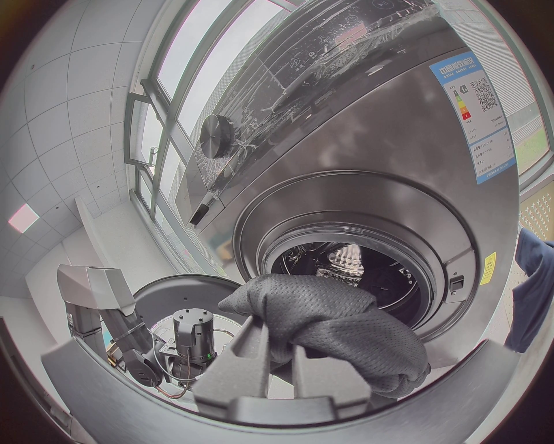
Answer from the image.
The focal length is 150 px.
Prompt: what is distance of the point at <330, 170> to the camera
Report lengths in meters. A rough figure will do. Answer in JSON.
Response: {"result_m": 0.14}

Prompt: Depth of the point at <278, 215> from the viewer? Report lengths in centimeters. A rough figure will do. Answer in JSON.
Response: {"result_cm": 21}

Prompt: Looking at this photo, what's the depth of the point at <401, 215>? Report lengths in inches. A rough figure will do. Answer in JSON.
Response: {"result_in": 5}

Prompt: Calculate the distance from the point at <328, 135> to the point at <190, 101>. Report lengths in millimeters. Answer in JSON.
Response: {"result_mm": 1662}

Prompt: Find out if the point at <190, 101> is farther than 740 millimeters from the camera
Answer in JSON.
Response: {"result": true}

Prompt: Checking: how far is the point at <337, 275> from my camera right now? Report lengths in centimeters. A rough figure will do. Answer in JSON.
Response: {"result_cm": 55}

